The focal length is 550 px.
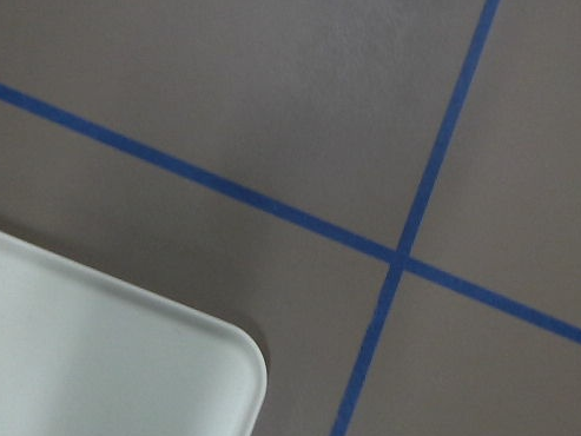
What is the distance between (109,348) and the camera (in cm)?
35.1

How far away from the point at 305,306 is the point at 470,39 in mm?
226

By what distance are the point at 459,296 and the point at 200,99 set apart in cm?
22.3

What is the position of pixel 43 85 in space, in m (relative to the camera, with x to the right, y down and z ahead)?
(-0.164, -0.088, 0.365)

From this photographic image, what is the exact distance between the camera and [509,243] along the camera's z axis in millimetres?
381

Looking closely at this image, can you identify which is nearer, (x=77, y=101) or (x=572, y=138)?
(x=77, y=101)

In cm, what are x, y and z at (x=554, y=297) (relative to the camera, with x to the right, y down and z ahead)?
(18.6, 5.6, 38.0)

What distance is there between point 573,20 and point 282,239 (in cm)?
27.2

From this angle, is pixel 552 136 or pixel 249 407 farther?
pixel 552 136

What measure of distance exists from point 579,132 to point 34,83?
0.383m

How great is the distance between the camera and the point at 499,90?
15.26 inches

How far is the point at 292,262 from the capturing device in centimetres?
36.8

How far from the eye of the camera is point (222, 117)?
1.220ft

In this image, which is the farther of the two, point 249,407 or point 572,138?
point 572,138

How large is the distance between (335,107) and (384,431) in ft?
0.723

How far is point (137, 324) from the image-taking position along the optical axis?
1.159ft

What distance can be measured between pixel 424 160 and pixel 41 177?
257mm

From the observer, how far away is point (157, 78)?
1.216 feet

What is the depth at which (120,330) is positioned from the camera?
1.155 ft

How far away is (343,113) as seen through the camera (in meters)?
0.378

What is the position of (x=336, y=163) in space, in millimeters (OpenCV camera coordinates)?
(32, -38, 375)
